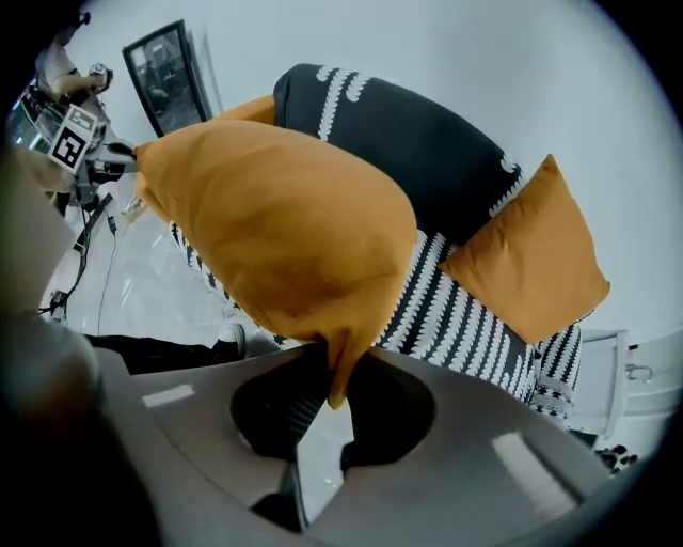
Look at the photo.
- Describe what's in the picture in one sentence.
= A gripper pinches the corner of an orange pillow above a black and white patterned sofa, with another orange pillow on the right and a framed item against the wall behind.
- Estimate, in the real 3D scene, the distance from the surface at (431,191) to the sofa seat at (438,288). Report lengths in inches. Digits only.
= 11.2
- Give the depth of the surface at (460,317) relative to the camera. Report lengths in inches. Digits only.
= 14.5
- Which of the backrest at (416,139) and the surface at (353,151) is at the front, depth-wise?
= backrest at (416,139)
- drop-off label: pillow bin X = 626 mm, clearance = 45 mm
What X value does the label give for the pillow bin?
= 626 mm
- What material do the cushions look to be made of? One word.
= Fabric
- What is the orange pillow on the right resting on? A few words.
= the patterned sofa
